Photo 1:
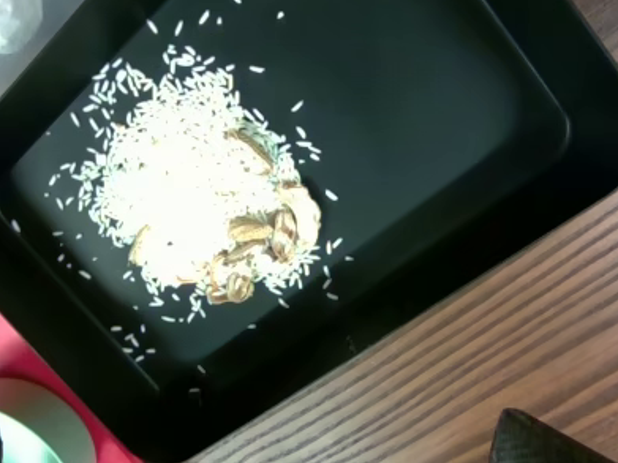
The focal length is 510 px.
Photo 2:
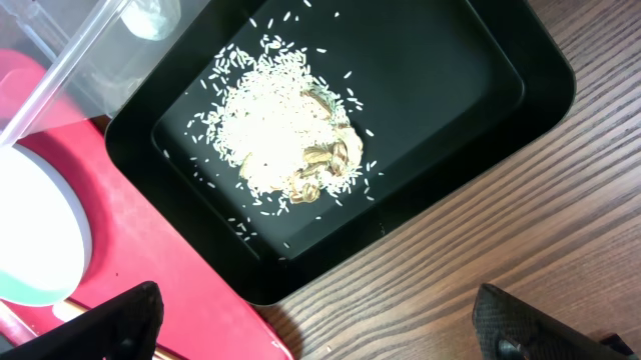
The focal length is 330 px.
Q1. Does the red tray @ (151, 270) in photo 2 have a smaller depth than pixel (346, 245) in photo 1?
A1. no

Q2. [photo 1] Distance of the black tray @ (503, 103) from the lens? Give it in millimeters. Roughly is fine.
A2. ~236 millimetres

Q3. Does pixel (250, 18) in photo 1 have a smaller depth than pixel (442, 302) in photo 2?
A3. yes

